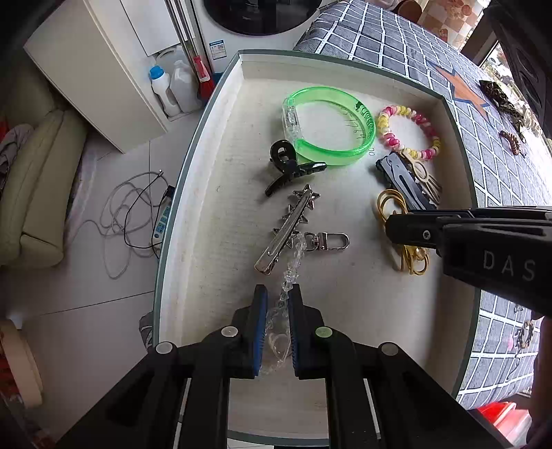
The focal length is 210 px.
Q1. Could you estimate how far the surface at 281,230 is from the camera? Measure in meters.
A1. About 0.132 meters.

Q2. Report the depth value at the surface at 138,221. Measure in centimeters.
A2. Looks like 72.6 centimeters.

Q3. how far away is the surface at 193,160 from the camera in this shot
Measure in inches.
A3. It's 4.8 inches away.

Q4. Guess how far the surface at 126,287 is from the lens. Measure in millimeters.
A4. I'd estimate 678 millimeters.

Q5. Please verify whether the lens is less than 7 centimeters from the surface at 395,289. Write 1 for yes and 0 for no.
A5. 0

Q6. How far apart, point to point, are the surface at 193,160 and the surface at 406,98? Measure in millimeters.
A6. Straight line: 209 millimeters.

